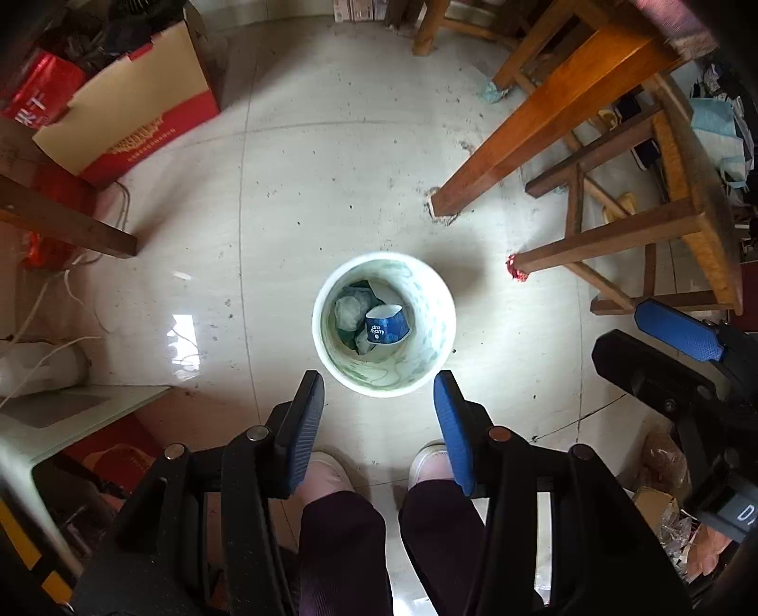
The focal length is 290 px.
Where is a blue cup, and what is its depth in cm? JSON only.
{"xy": [385, 321], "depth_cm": 46.0}
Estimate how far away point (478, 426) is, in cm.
7.9
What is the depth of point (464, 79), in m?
0.60
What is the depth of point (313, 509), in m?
0.42
